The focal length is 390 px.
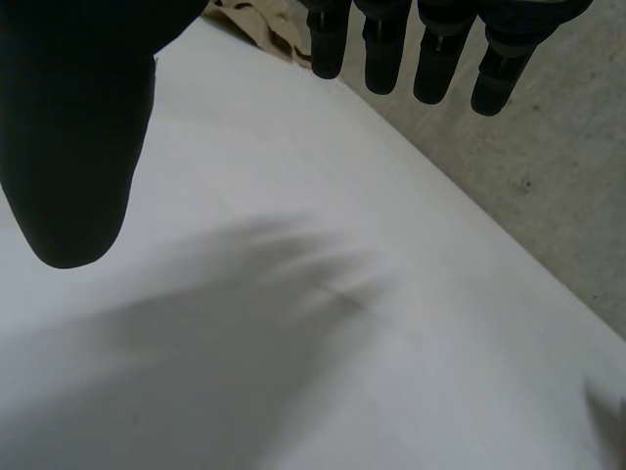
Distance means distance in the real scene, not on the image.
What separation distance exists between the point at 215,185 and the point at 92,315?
12.3 cm

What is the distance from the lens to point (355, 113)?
0.63 metres

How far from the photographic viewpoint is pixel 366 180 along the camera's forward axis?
40.7cm

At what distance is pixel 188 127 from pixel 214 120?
36mm

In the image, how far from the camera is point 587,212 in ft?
1.87

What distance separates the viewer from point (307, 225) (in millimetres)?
273

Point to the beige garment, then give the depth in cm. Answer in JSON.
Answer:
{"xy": [256, 22], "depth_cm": 55.6}

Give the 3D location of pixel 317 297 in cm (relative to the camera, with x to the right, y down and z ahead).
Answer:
(0.4, 3.7, 22.0)

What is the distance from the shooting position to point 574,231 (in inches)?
22.93

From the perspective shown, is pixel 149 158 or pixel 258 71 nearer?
pixel 149 158

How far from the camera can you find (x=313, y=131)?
427mm

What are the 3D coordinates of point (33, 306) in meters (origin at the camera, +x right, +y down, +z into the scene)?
(-0.094, 0.026, 0.130)

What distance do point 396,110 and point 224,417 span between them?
692 millimetres

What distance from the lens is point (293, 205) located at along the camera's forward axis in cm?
28.3

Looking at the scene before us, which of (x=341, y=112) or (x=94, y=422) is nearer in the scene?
(x=94, y=422)

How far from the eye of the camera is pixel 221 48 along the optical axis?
46.2 centimetres

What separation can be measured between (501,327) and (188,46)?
410 millimetres

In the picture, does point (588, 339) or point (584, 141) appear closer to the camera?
point (588, 339)
